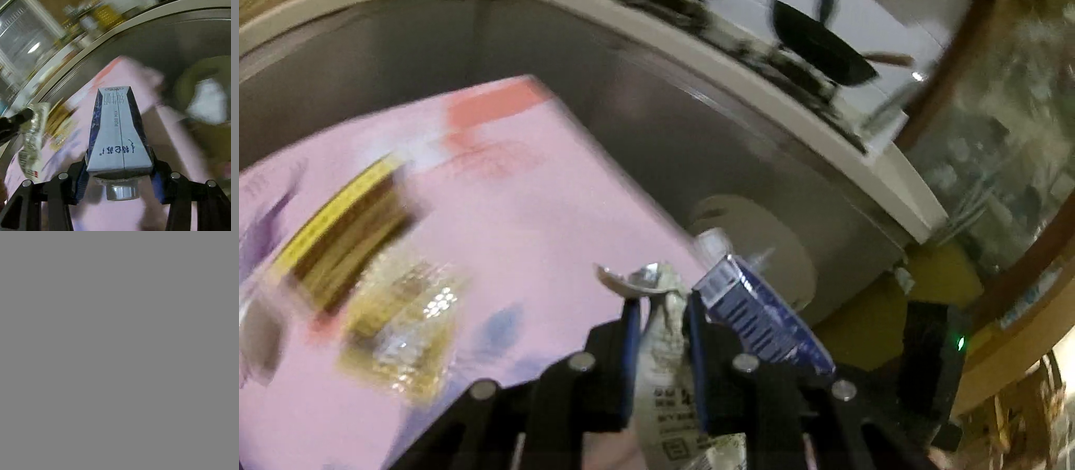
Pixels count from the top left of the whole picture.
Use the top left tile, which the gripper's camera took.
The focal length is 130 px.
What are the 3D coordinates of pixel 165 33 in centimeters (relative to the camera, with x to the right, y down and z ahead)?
(21.2, -35.9, 43.7)

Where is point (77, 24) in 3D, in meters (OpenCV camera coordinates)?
(-0.375, -0.882, 0.965)

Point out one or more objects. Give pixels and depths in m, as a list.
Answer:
- milk carton (118, 128): 0.109 m

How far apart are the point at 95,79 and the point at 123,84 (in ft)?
0.692

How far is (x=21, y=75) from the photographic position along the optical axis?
3.662 feet

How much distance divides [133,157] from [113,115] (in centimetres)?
4.8

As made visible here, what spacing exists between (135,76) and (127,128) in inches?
7.58

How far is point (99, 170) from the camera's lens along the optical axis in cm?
8.3

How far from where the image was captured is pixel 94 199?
0.469 feet

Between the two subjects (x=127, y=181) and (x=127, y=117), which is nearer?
(x=127, y=181)

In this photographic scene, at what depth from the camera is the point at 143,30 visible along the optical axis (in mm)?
540

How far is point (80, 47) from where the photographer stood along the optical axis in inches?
42.27

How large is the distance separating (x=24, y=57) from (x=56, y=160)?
146.0 cm

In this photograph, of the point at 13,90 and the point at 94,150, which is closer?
the point at 94,150

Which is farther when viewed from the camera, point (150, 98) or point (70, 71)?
point (70, 71)

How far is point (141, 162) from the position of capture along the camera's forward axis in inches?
3.34

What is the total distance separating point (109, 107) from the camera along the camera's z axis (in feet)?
0.430

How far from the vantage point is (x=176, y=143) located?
124mm
